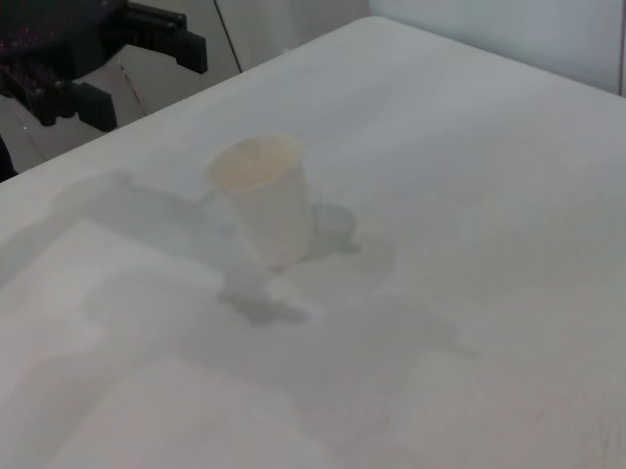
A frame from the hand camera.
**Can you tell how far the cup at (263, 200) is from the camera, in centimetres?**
41.4 centimetres

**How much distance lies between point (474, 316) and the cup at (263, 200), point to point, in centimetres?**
16.1 centimetres

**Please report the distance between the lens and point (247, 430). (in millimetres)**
352 millimetres

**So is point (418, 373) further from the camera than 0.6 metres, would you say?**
No

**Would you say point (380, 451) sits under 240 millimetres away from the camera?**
No

